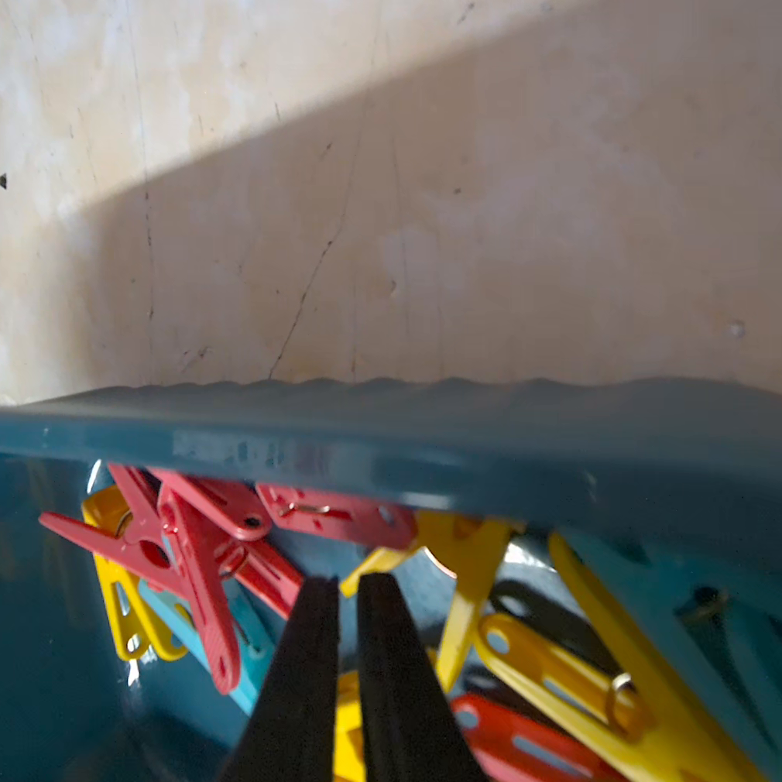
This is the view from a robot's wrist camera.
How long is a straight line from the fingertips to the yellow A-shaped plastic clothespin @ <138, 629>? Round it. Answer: 12cm.
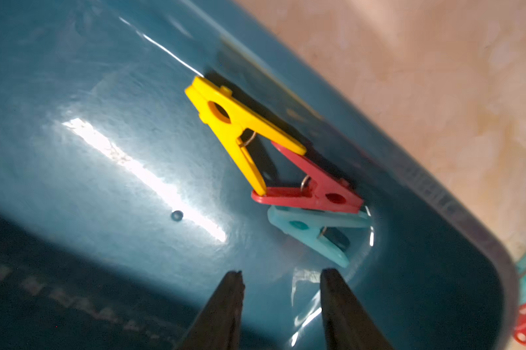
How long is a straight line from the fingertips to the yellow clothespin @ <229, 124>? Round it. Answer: 7cm.
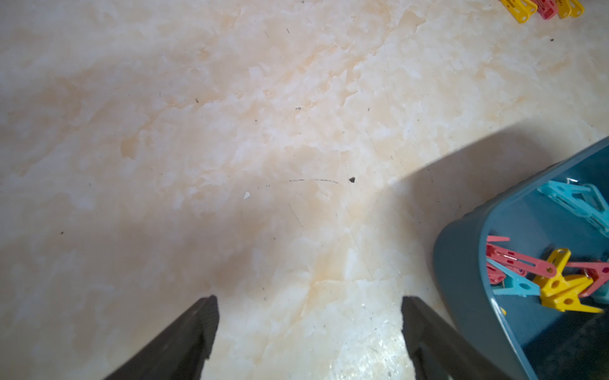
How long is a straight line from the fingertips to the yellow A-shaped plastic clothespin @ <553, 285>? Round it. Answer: 26cm.
